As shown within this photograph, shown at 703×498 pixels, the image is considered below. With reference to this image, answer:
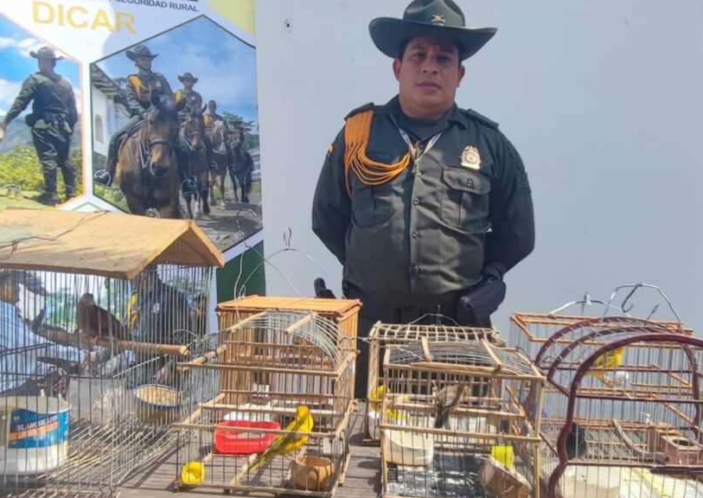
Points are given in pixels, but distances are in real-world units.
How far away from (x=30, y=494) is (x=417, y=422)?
0.93 metres

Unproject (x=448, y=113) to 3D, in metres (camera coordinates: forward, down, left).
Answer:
(2.30, -0.52, -0.37)

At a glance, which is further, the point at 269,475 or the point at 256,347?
the point at 256,347

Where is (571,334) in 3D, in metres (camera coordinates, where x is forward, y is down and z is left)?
(1.88, 0.26, -0.68)

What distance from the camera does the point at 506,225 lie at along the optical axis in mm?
2312

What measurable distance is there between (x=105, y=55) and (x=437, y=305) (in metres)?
1.88

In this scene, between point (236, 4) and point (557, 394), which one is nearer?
point (557, 394)

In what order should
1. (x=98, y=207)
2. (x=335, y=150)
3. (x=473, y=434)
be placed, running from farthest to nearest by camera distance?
1. (x=98, y=207)
2. (x=335, y=150)
3. (x=473, y=434)

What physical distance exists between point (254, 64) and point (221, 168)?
0.54 m

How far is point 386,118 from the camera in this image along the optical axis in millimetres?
2317

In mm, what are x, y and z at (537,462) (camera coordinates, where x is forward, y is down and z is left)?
(1374, 483, -419)

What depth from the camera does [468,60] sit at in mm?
2937

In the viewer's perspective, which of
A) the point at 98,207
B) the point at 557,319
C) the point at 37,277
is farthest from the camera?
the point at 98,207

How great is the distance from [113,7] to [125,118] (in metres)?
0.50

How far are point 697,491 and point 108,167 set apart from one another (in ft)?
8.43

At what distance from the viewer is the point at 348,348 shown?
1666mm

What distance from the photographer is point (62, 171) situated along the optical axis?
270 cm

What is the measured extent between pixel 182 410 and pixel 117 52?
1.81m

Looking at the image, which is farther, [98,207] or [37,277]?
[98,207]

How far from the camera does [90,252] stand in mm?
1352

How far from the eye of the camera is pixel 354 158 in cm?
227

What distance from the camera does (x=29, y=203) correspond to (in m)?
2.65

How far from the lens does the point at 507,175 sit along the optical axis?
2290mm
